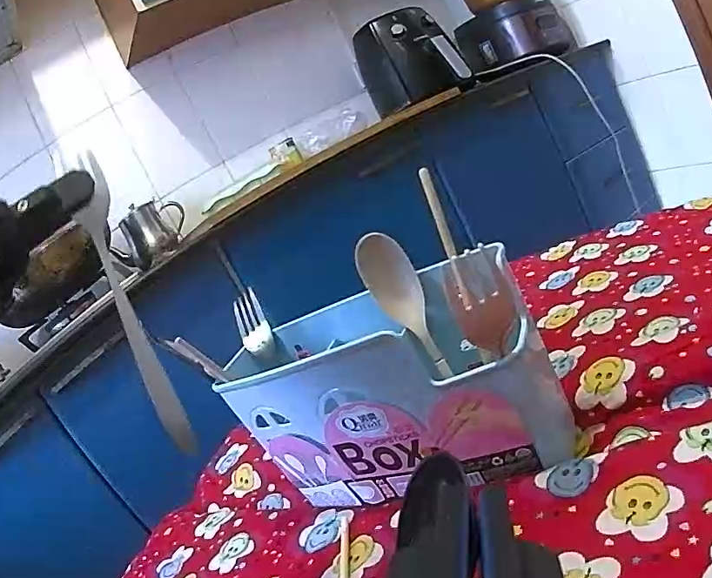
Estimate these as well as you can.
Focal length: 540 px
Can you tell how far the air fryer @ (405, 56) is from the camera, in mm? 1275 millimetres.
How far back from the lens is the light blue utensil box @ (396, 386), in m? 0.26 metres.
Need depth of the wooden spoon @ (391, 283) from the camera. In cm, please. 30 centimetres.
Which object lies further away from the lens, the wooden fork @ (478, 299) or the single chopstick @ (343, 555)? The single chopstick.
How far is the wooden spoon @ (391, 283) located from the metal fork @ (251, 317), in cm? 12 centimetres.
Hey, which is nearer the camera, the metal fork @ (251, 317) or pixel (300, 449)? Pixel (300, 449).
